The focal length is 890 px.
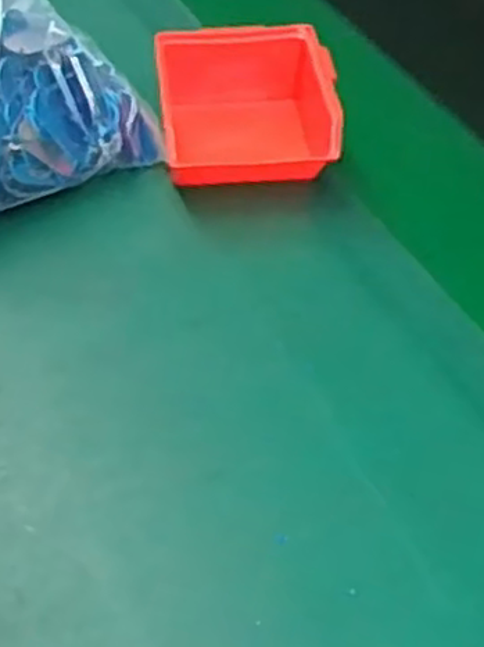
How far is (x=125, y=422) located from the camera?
1.721 ft

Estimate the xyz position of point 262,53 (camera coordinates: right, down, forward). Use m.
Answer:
(0.014, -0.205, 0.692)

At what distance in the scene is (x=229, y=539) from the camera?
1.577 ft

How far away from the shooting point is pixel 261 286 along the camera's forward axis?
1.972 ft

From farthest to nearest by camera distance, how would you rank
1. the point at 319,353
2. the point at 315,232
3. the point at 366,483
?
1. the point at 315,232
2. the point at 319,353
3. the point at 366,483

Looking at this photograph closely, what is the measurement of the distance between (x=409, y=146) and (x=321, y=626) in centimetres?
38.1

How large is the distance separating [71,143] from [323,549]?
329 millimetres

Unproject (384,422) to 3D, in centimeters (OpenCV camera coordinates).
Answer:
(8.1, 5.7, 53.0)

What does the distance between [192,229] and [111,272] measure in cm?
7.0

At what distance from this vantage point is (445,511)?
1.641 ft

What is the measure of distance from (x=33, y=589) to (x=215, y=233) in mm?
287

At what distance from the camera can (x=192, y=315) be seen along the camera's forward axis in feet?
1.916

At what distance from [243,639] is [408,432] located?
15.6 centimetres

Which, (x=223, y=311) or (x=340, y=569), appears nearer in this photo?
(x=340, y=569)

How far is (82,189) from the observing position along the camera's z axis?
2.163 ft

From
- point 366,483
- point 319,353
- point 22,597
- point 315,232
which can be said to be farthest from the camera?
point 315,232

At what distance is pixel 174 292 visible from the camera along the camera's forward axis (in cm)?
59.9

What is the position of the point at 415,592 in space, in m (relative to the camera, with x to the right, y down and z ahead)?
(0.087, 0.137, 0.470)

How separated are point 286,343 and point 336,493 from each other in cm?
10.7

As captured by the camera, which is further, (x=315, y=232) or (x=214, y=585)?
(x=315, y=232)

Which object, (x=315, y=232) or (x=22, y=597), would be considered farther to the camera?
(x=315, y=232)

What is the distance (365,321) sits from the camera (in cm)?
57.7

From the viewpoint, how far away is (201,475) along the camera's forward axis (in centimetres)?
50.7
